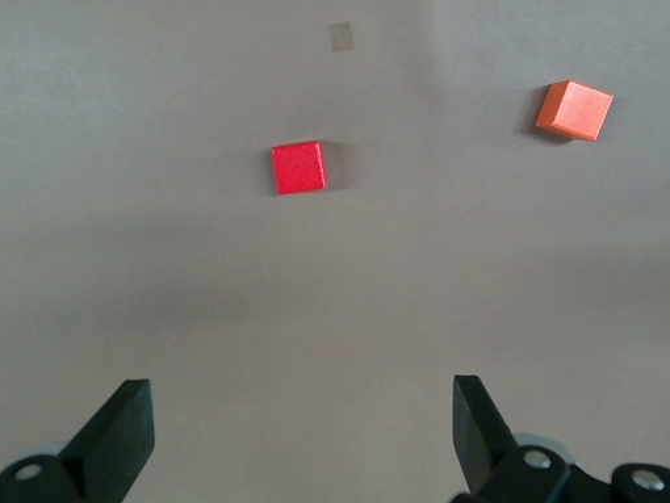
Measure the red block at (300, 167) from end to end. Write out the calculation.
Physical size ~ 5.2 cm
Endpoints: (273, 171), (323, 164)
Apparent size = sqrt((323 - 273)**2 + (171 - 164)**2) = 50 px
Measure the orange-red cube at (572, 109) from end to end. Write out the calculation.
Physical size ~ 6.1 cm
Endpoints: (546, 99), (603, 121)
Apparent size = sqrt((603 - 546)**2 + (121 - 99)**2) = 61 px
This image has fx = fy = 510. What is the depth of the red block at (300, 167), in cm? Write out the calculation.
Depth = focal length * physical size / apparent size = 510 * 5.2 / 50 = 53.0 cm
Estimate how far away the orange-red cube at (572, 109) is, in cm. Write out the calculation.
Depth = focal length * physical size / apparent size = 510 * 6.1 / 61 = 51.0 cm
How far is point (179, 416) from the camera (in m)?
0.618
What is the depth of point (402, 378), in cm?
60.6
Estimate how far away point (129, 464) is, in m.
0.134
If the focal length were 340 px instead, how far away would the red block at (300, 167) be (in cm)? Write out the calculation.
Depth = focal length * physical size / apparent size = 340 * 5.2 / 50 = 35.4 cm
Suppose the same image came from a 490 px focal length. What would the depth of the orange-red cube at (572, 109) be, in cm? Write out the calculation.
Depth = focal length * physical size / apparent size = 490 * 6.1 / 61 = 49.0 cm
